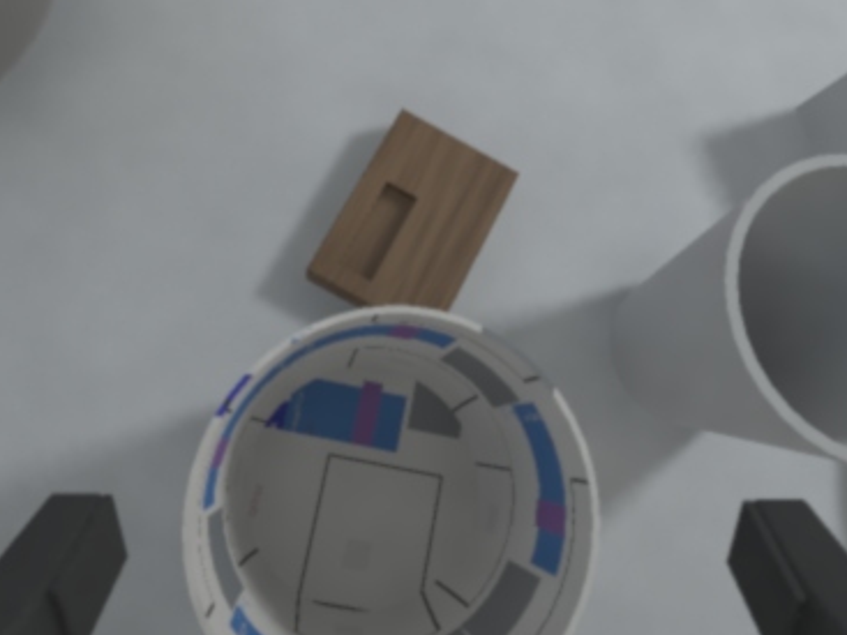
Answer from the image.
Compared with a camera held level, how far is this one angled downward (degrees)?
approximately 77°
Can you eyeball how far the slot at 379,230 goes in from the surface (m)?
approximately 0.005 m
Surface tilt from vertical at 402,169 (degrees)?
approximately 90°
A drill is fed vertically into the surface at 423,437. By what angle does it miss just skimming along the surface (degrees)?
approximately 90°
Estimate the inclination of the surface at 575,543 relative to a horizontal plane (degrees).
approximately 90°
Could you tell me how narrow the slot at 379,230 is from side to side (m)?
approximately 0.012 m
